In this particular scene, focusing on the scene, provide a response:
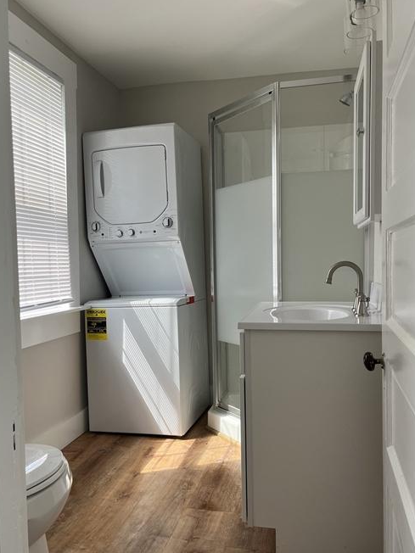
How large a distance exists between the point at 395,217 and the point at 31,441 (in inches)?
89.5

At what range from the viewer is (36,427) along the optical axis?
8.98 ft

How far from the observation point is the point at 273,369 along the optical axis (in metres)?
1.90

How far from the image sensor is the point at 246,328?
192 cm

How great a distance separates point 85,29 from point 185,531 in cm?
261

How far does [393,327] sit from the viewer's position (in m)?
1.17

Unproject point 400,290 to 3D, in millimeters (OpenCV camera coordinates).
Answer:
(414, 30, 1110)

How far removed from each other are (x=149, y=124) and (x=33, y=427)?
7.83ft

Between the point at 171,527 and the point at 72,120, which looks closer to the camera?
the point at 171,527

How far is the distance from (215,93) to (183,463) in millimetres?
2569

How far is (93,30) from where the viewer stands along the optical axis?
292 cm

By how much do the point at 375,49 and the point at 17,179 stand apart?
176 centimetres

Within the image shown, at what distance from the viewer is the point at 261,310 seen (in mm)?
2401

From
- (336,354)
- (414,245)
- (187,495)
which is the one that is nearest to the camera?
(414,245)

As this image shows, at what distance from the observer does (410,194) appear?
91 centimetres

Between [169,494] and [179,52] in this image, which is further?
[179,52]

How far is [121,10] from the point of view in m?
2.69

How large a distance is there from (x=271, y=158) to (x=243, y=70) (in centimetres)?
108

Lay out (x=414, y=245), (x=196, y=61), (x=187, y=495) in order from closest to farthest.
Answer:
1. (x=414, y=245)
2. (x=187, y=495)
3. (x=196, y=61)

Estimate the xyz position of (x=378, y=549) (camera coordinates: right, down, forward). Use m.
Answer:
(0.61, 0.96, 1.82)

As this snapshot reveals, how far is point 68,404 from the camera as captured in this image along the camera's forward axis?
310cm

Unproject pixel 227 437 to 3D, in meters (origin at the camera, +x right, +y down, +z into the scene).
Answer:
(0.12, 0.98, 3.13)
